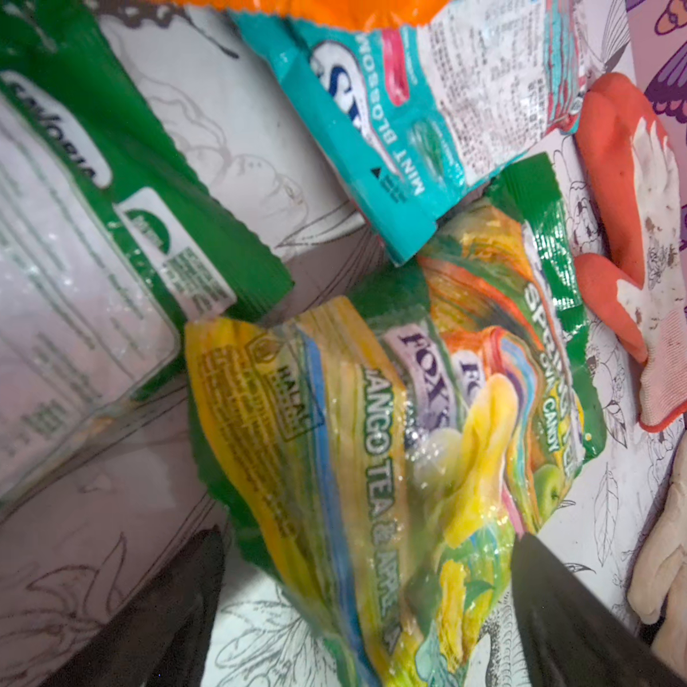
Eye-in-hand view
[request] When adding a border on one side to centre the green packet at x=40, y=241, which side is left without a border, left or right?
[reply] Right.
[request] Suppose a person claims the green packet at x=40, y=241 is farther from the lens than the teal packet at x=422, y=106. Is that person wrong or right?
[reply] Wrong.
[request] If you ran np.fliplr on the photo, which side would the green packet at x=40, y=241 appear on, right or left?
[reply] Right.
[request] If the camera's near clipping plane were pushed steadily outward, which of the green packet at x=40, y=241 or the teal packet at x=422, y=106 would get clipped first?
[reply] The green packet.
